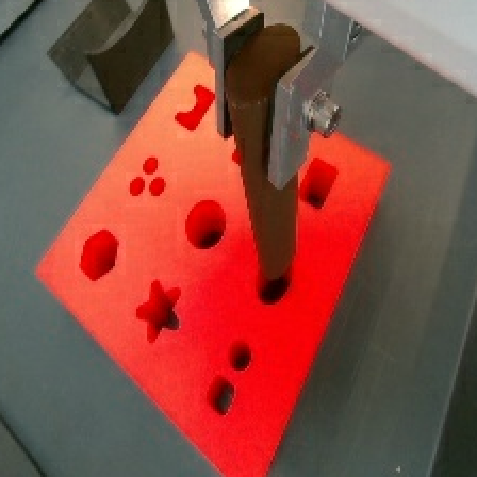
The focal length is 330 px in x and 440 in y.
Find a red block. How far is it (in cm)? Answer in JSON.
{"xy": [169, 286], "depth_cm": 27.3}
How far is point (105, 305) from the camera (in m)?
0.272
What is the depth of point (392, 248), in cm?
31.6
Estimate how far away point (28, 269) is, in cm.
34.8
